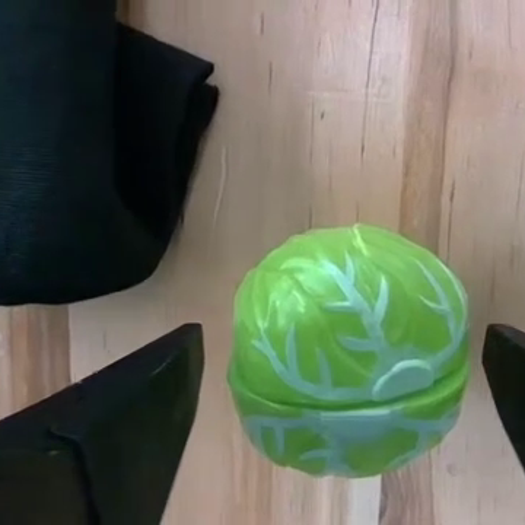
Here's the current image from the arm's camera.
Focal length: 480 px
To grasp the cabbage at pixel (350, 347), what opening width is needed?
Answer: Approx. 41 millimetres
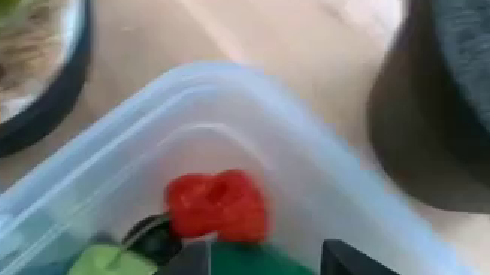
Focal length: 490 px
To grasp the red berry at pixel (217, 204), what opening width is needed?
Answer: Approx. 22 millimetres
